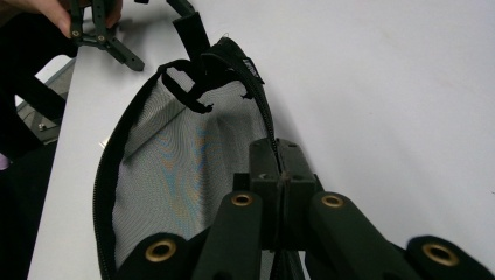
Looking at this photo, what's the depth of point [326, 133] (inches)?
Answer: 8.3 inches
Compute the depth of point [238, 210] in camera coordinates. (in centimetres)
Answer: 6.8 centimetres
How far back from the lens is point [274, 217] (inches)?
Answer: 3.1 inches
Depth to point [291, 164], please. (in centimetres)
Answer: 8.7 centimetres
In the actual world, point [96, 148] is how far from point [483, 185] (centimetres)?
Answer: 31.9 centimetres
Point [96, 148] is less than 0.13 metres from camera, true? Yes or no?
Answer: no
